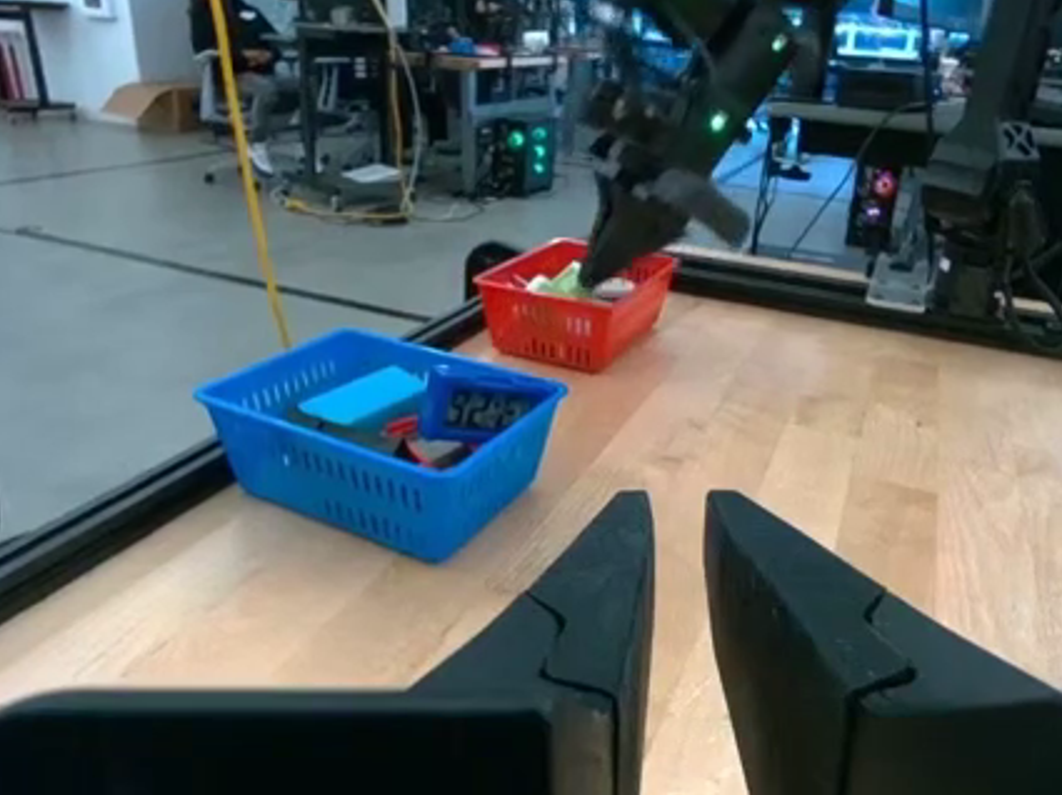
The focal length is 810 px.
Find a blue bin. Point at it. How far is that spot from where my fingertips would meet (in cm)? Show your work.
Where the fingertips would meet: at (673, 519), depth ≈ 11.0 cm
Blue bin: at (411, 506), depth ≈ 35.5 cm
Ahead = object depth − fingertip depth = 35.5 − 11.0 = 24.5 cm
Right of the fingertips ≈ -9.2 cm
Down from the fingertips ≈ 3.7 cm
Straight-line distance = √(ahead² + right² + down²) = √(24.5² + (-9.2)² + 3.7²) = 26.4 cm
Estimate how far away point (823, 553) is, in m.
0.085
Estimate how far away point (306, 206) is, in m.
4.166
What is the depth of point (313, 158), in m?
4.234
